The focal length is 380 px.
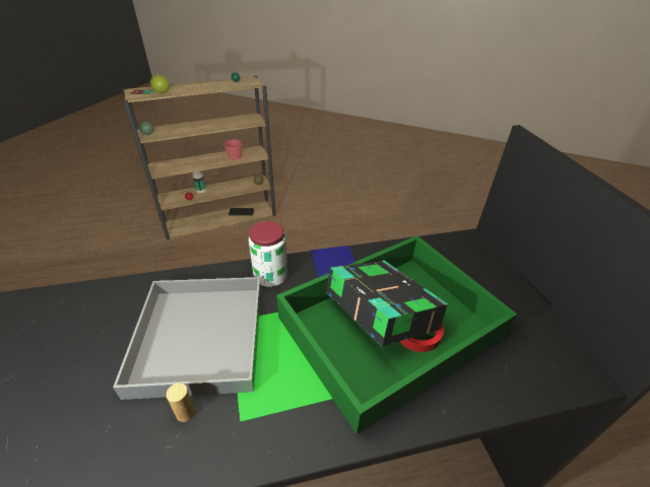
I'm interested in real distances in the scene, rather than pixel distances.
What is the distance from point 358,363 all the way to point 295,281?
27.1 centimetres

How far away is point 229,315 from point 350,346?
0.281 m

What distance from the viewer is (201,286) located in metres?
0.893

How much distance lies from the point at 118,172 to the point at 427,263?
236.6cm

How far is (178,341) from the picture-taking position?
0.798m

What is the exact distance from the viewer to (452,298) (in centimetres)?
90.8

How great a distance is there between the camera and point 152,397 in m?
0.705

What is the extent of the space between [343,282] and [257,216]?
1.502 m

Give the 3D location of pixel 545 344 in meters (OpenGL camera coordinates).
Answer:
(0.476, -0.218, -0.819)

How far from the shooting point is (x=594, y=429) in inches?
32.16

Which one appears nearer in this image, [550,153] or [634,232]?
[634,232]

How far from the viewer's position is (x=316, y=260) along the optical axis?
1002 millimetres

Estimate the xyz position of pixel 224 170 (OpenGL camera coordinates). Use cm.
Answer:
(-69.0, 50.1, -262.2)

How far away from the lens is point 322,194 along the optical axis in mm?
2424

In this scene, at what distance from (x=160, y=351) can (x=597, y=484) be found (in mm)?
1361

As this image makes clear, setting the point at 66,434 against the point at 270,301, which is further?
the point at 270,301

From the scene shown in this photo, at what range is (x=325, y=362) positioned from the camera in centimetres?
68.6

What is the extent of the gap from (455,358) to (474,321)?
6.50 inches

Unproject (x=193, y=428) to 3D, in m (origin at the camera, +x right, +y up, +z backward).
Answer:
(-0.230, -0.325, -0.666)

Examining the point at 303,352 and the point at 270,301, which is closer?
the point at 303,352

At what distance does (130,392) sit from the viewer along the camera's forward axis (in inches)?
27.09
